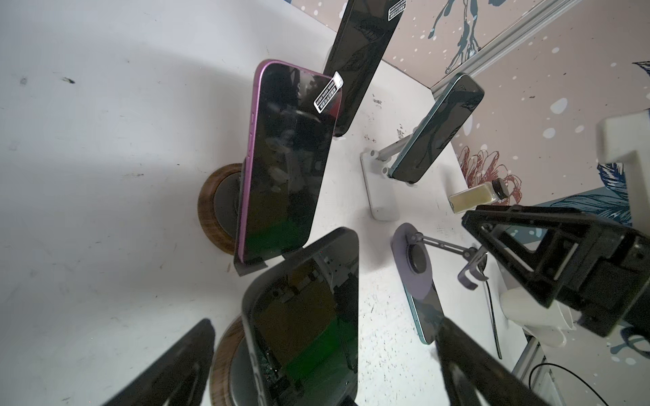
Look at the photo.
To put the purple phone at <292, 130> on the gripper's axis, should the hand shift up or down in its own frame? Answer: Up
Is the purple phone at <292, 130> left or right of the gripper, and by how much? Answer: Left 2.2 cm
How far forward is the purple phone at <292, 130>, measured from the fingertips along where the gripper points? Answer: 10.2 cm
